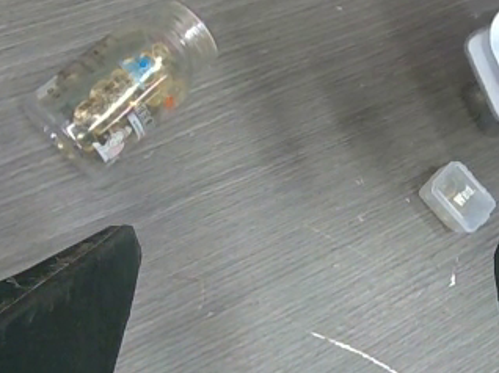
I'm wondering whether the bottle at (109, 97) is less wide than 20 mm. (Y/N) N.
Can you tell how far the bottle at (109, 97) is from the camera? Roughly 12 in from the viewpoint.
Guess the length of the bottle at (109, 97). Best guess, 4 in.
